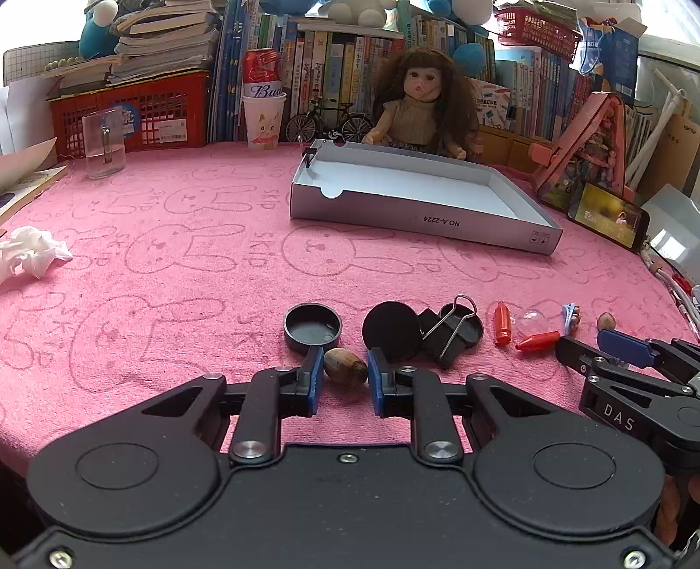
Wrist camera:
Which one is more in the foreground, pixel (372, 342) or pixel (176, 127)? pixel (372, 342)
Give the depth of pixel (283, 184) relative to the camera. 391 mm
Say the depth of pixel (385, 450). 61 mm
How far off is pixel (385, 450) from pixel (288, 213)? 289 mm
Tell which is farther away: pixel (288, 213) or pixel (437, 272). pixel (288, 213)
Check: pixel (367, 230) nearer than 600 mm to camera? yep
